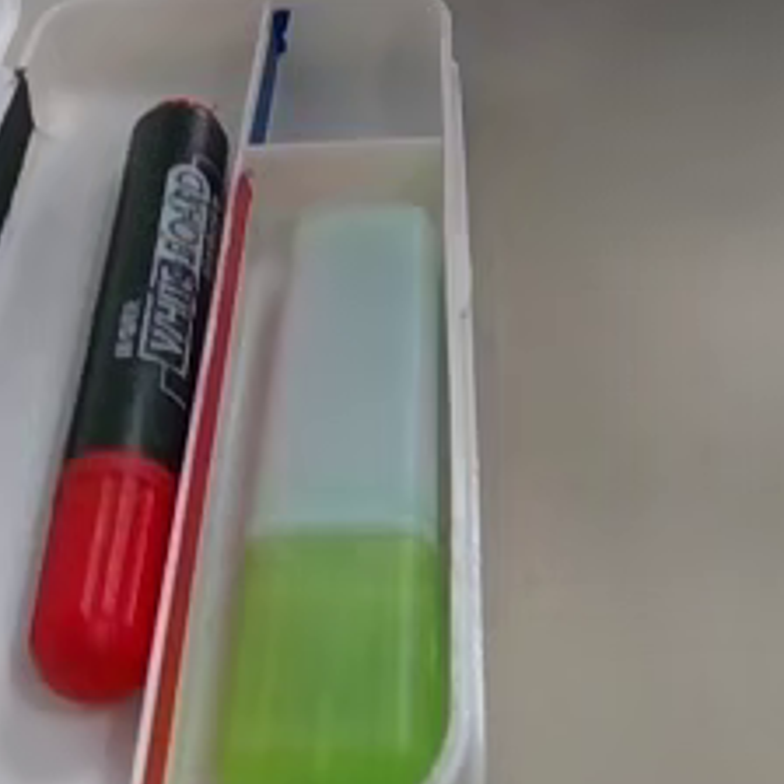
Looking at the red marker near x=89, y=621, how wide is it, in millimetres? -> About 16 mm.
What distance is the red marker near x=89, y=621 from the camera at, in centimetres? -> 16.2 cm or so.
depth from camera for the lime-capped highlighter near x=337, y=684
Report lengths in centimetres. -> About 15.1 cm from the camera.
